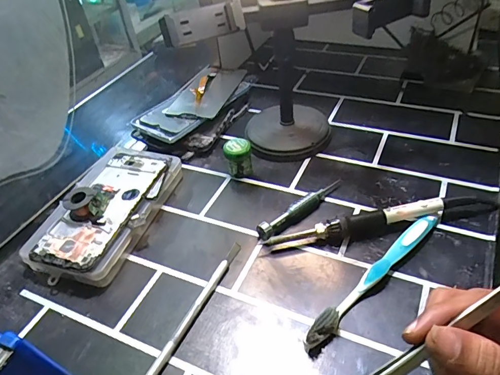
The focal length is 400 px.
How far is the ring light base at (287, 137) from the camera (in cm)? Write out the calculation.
Opposite edges: (244, 136), (330, 128)
Physical size parallel to the image plane ≈ 10.9 cm
Size in pixels = √((330 − 244)² + (136 − 128)²) = 86 px
Distance from the camera = focal length × physical size / size in pixels = 400 × 10.9 / 86 = 50.7 cm
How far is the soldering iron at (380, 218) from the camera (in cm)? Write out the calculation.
Opposite edges: (267, 246), (469, 197)
Physical size parallel to the image plane ≈ 20.0 cm
Size in pixels = √((469 − 267)² + (246 − 197)²) = 208 px
Distance from the camera = focal length × physical size / size in pixels = 400 × 20.0 / 208 = 38.5 cm
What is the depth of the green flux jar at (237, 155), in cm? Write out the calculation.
Opposite edges: (237, 137), (237, 178)
Physical size parallel to the image plane ≈ 4.6 cm
Size in pixels = 178 − 137 = 41 px
Distance from the camera = focal length × physical size / size in pixels = 400 × 4.6 / 41 = 44.9 cm
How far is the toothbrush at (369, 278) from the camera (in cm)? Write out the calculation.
Opposite edges: (303, 347), (436, 215)
Physical size parallel to the image plane ≈ 15.9 cm
Size in pixels = √((436 − 303)² + (347 − 215)²) = 187 px
Distance from the camera = focal length × physical size / size in pixels = 400 × 15.9 / 187 = 34.0 cm
